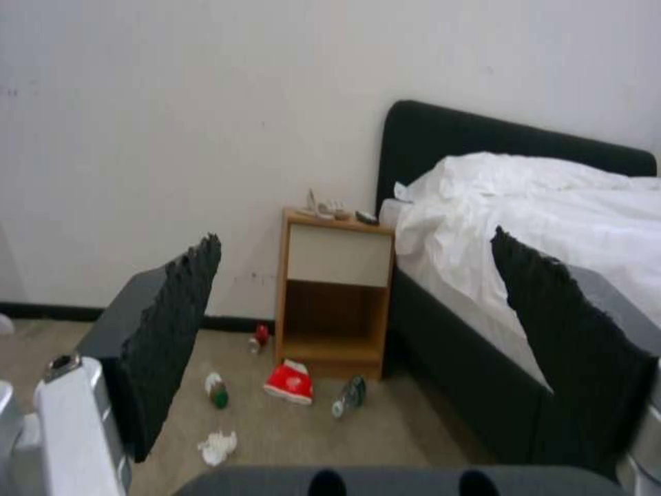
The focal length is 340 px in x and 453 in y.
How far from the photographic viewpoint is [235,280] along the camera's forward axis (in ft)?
4.739

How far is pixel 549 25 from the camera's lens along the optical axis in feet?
5.105

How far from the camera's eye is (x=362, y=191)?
1495 mm

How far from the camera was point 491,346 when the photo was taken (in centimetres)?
72.6

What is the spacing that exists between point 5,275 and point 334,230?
1.262 meters

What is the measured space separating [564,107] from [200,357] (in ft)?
6.117

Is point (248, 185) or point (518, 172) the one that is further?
point (248, 185)

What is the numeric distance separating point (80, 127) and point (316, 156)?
2.978 ft

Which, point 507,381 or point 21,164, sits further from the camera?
point 21,164

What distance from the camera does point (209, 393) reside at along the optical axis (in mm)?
1006

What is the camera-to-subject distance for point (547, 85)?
5.242 feet

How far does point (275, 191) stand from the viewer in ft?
4.692

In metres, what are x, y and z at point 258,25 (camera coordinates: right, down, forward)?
(-0.290, -0.660, 1.328)

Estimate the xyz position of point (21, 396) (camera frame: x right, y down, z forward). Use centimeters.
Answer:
(-87.8, 31.8, 94.3)

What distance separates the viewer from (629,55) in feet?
5.436

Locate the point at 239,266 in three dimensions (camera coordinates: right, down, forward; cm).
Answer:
(-39.3, 6.4, 144.0)

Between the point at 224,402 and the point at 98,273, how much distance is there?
2.464 ft

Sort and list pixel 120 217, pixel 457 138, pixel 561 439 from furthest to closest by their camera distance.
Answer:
pixel 457 138
pixel 120 217
pixel 561 439

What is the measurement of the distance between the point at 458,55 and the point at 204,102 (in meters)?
1.112

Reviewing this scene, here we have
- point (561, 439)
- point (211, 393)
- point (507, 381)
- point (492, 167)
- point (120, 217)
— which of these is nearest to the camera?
point (561, 439)

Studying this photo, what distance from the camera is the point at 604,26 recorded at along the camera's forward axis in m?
1.609

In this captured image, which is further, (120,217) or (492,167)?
(120,217)

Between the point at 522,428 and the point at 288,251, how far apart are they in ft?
2.498
